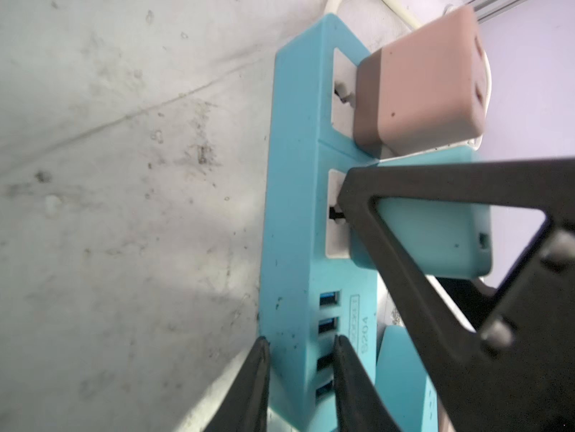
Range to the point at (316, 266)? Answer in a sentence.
The point at (316, 266) sits about 92 millimetres away.
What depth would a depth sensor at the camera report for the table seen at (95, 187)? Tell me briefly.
Maybe 75 millimetres.
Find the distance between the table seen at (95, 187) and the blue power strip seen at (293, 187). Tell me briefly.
About 64 millimetres, straight-line.
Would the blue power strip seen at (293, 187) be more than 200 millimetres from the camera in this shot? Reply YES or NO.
NO
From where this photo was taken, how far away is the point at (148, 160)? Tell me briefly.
Close to 84 millimetres.
